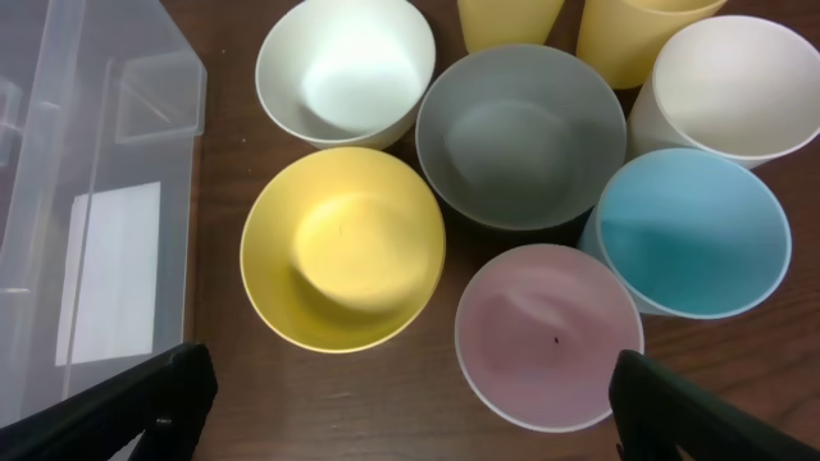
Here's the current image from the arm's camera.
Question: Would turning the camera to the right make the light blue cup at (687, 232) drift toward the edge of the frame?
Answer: No

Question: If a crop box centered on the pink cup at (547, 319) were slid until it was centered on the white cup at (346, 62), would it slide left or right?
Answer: Left

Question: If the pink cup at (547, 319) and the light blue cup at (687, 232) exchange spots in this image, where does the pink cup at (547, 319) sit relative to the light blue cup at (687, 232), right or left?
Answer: Right

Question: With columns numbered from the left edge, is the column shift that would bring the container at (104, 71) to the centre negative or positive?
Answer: Positive

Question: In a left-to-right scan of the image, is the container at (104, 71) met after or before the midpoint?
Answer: Before

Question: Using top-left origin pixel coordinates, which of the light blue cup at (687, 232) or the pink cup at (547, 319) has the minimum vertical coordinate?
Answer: The light blue cup

